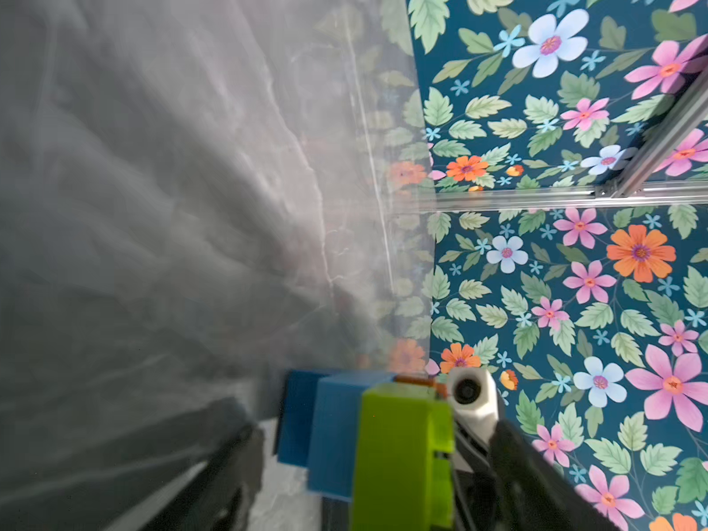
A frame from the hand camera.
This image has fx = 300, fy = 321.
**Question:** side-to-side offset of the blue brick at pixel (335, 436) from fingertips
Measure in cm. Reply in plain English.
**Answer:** The lateral offset of the blue brick at pixel (335, 436) from the gripper fingertips is 1.5 centimeters to the left.

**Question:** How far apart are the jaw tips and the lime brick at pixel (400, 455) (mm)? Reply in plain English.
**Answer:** Straight-line range from the fingertips to the lime brick at pixel (400, 455): 28 millimeters.

